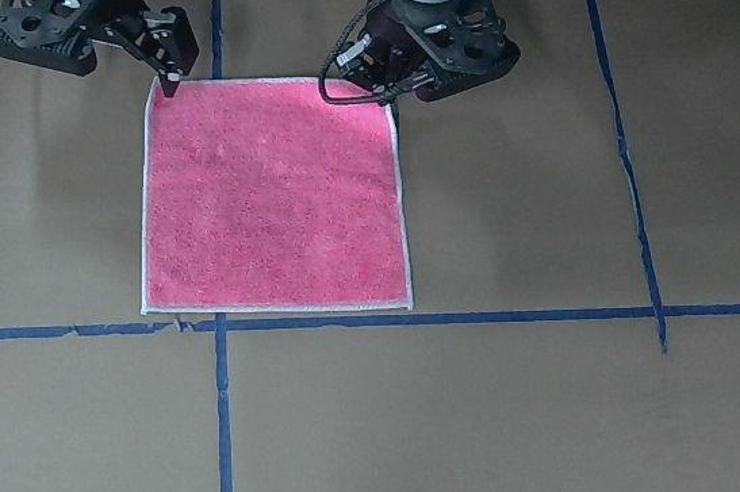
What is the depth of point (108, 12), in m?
0.742
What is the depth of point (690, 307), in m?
0.858
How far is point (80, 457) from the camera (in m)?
0.783
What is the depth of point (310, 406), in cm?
80.9
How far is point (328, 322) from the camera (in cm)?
84.1
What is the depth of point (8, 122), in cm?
91.3
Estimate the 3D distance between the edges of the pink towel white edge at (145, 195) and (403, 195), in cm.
24.6
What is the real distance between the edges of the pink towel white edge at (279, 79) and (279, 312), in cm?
23.6
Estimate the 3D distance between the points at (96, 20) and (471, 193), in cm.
38.8
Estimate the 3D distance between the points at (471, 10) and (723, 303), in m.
0.385
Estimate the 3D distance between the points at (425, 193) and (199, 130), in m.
0.230
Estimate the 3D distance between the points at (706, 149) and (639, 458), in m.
0.324
